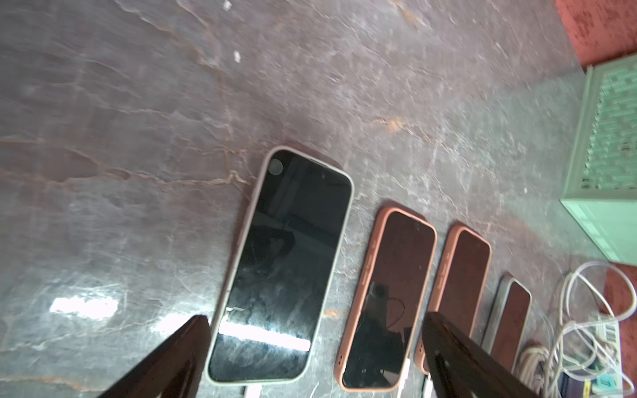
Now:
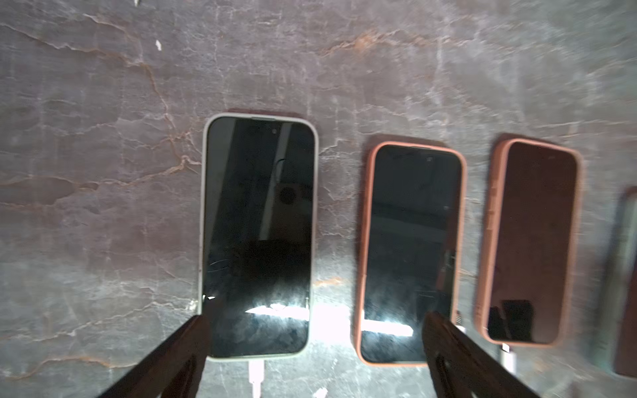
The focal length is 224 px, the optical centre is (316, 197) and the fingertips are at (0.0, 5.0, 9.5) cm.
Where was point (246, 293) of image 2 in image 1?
[264, 318]
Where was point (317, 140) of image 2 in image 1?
[353, 193]
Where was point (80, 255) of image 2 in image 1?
[82, 251]
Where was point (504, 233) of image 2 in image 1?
[446, 292]
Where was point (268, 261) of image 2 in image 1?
[290, 290]
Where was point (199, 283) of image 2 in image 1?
[223, 303]
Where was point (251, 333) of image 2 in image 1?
[259, 358]
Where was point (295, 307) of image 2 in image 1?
[303, 335]
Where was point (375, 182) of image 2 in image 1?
[382, 237]
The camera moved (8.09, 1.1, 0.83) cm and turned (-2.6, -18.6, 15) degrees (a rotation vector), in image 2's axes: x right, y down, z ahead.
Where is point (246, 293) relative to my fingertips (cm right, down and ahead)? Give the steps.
Match in image 1: (264, 318)
Lens distortion: small
With the camera's turn undone = (264, 318) rotated by (2.6, 18.6, -15) degrees = (368, 305)
Parallax in x = 368 − 246 = 122 px
Pixels from centre = 368 − 316 = 52 px
Depth = (focal length × move right − pixels from centre × move ahead) ÷ parallax = (224 × 8.09 − 52 × 0.83) ÷ 122 = (1812.16 − 43.16) ÷ 122 = 1769 ÷ 122 = 14.5 cm
Right of the camera ≈ -4.6 cm
Down from the camera ≈ 5.8 cm
Offset = (right, down, depth) − fingertips = (-4.6, 5.8, 14.5) − (0.0, 5.0, 9.5) = (-4.6, 0.8, 5.0) cm
Between the fingers? no
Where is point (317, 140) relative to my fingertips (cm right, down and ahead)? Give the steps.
Match in image 1: (353, 193)
Lens distortion: small
With the camera's turn undone = (353, 193) rotated by (2.6, 18.6, -15) degrees = (430, 161)
Parallax in x = 430 − 317 = 113 px
Pixels from centre = 430 − 316 = 114 px
Depth = (focal length × move right − pixels from centre × move ahead) ÷ parallax = (224 × 8.09 − 114 × 0.83) ÷ 113 = (1812.16 − 94.62) ÷ 113 = 1717.54 ÷ 113 = 15.2 cm
Right of the camera ≈ 0.1 cm
Down from the camera ≈ -3.6 cm
Offset = (right, down, depth) − fingertips = (0.1, -3.6, 15.2) − (0.0, 5.0, 9.5) = (0.1, -8.6, 5.7) cm
Between the fingers? no
